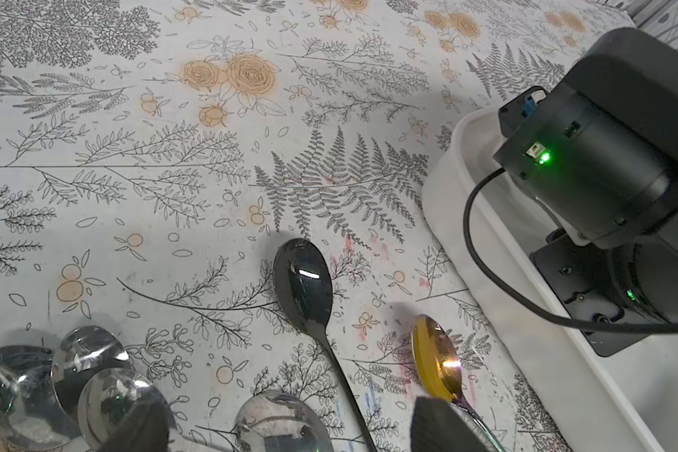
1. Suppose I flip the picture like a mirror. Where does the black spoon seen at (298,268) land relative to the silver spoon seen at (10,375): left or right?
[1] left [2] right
1
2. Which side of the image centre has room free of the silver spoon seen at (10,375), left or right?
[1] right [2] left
1
